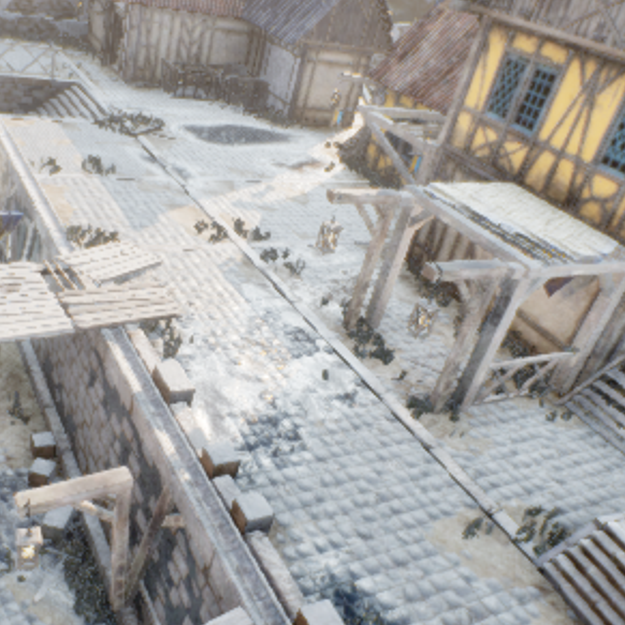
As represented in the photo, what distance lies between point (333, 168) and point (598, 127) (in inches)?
430

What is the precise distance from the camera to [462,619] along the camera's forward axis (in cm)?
879

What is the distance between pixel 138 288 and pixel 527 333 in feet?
27.1

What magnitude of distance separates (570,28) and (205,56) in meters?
17.8

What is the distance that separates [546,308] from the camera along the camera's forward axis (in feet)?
48.7

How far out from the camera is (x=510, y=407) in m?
13.4

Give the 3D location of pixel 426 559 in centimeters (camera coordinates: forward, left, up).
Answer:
(947, -148, -332)

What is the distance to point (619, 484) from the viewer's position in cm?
1217

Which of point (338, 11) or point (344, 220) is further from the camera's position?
point (338, 11)

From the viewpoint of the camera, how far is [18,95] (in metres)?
24.3

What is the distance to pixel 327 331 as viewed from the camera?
13.9m

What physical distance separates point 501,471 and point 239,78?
20.5m

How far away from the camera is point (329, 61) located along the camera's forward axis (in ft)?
86.6

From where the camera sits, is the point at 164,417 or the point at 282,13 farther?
the point at 282,13

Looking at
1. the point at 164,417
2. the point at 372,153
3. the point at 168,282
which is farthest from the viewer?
the point at 372,153

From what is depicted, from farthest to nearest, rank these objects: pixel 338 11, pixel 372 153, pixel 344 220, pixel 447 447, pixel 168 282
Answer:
pixel 338 11, pixel 372 153, pixel 344 220, pixel 168 282, pixel 447 447

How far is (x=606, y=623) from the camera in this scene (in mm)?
9206

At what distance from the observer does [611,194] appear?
1351cm

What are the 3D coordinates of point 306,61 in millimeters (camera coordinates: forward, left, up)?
(25853, 363, 9370)

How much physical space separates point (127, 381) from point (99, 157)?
9905mm

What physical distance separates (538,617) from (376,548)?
7.02ft

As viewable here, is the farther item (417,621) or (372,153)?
(372,153)

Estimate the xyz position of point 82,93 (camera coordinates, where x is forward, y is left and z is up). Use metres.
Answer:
(24.61, 8.56, 8.11)
